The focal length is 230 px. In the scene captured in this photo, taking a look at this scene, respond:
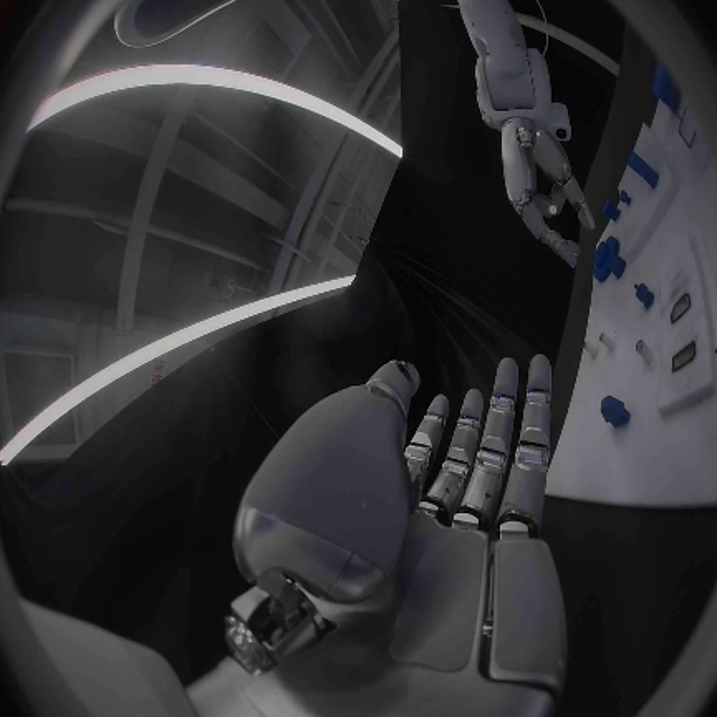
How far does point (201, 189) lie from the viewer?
1437mm

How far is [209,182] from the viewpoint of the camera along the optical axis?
1.461m

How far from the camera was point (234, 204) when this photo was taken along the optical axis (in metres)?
1.767

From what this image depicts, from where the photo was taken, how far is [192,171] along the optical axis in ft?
4.249

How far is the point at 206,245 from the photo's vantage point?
1752 millimetres

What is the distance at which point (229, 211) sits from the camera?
1.765 m
